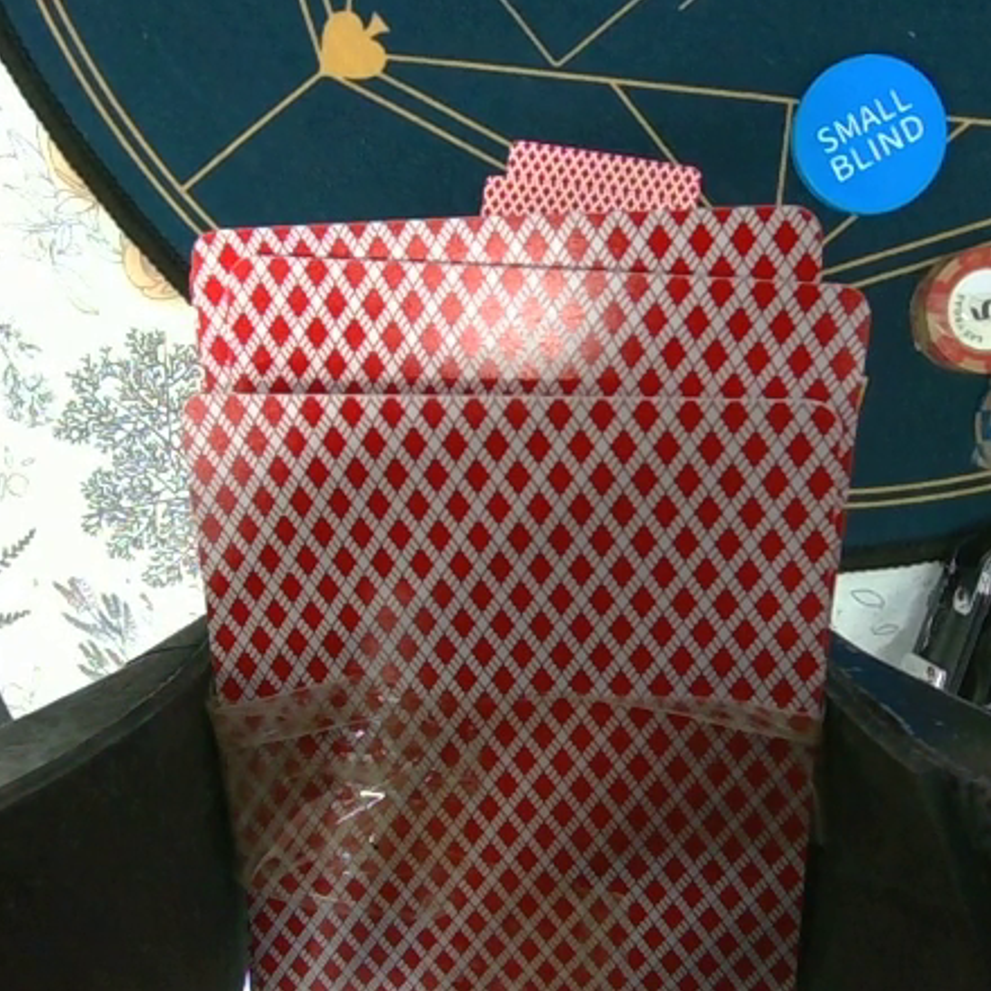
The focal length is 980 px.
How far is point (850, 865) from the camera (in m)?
0.09
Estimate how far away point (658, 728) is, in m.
0.10
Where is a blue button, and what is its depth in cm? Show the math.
Pixel: (872, 120)
Endpoints: (869, 55), (869, 212)
Apparent size = 212 − 55 = 157 px
True size ≈ 5.0 cm
Depth = focal length × true size ÷ apparent size = 980 × 5.0 ÷ 157 = 31.2 cm
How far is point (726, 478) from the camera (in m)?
0.09
